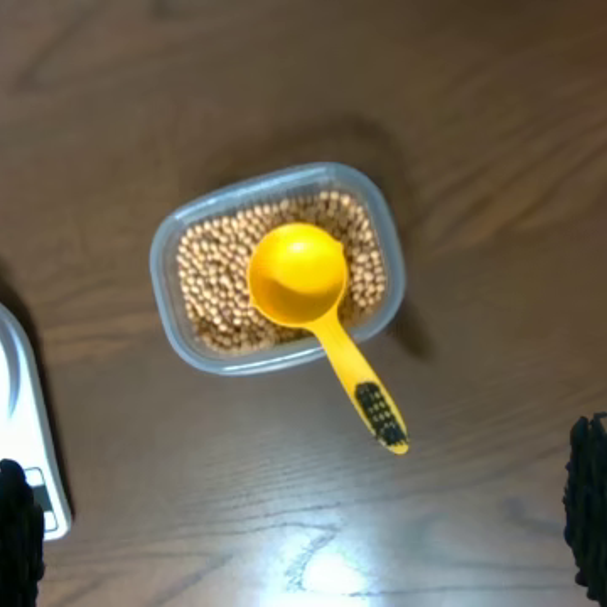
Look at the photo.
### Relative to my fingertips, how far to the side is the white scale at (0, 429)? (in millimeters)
229 millimeters to the left

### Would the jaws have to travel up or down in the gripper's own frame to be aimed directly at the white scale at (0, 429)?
Down

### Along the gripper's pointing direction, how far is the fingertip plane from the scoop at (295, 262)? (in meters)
About 0.262 meters

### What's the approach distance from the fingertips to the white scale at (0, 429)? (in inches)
About 11.2 inches

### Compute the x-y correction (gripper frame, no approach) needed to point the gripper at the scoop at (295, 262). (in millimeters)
7 millimeters to the right, then 54 millimeters down

